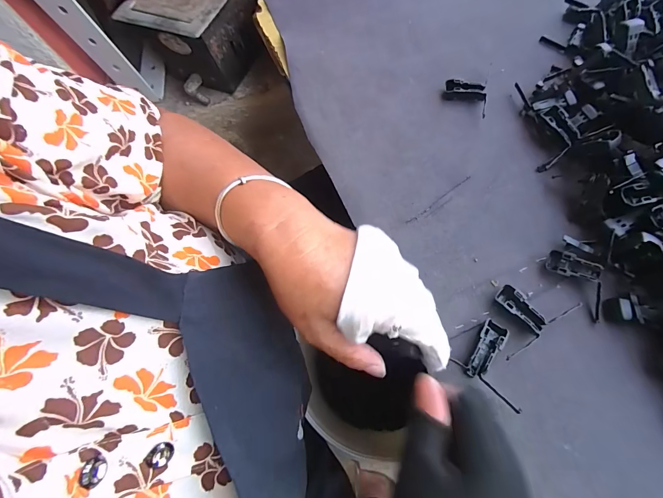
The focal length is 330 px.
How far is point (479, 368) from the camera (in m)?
0.265
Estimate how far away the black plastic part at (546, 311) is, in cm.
29.0
